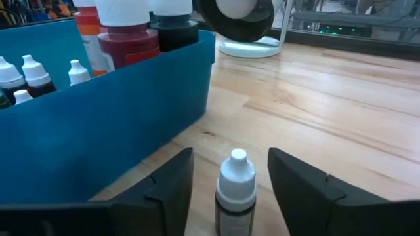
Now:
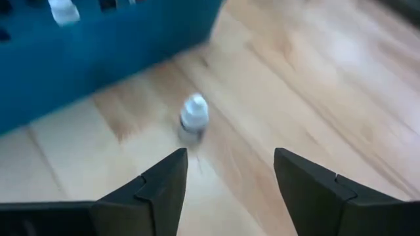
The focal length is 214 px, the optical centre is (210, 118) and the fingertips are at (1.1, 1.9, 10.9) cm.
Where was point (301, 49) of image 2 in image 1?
[302, 93]
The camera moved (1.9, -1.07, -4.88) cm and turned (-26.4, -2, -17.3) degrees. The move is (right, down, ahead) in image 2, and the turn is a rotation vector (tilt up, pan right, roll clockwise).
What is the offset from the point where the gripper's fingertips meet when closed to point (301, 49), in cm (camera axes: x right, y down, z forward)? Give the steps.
Same point in image 1: (302, 93)
Lens distortion: small
Without the rotation = (302, 93) rotated by (26.4, 2, 17.3) degrees = (346, 17)
Disparity in x = 346 − 301 = 45 px
Pixels from centre = 346 − 210 = 136 px
Depth = (focal length × move right − pixels from centre × move ahead) / disparity = (214 × 1.9 − 136 × (-4.88)) / 45 = (406.6 − (-663.68)) / 45 = 1070.28 / 45 = 23.8 cm
Right of the camera = (x − centre x) × depth / focal length = (301 − 210) × 23.8 / 214 = 10.1 cm
Down from the camera = (y − centre y) × depth / focal length = (49 − 118) × 23.8 / 214 = -7.7 cm
From the fingertips = (right, down, depth) − fingertips = (10.1, -7.7, 23.8) − (1.1, 1.9, 10.9) = (9.0, -9.6, 12.9) cm
Between the fingers? no
